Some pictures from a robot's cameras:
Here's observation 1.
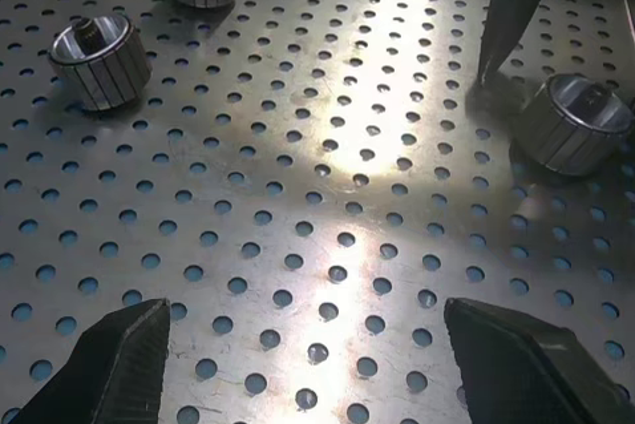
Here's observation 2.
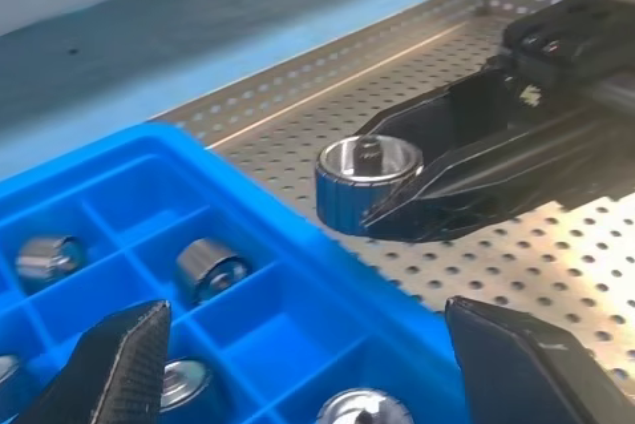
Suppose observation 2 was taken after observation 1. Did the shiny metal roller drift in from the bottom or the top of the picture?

the top

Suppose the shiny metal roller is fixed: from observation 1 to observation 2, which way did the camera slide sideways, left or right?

left

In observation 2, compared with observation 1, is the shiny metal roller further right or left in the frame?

right

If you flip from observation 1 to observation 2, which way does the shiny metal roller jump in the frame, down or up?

down

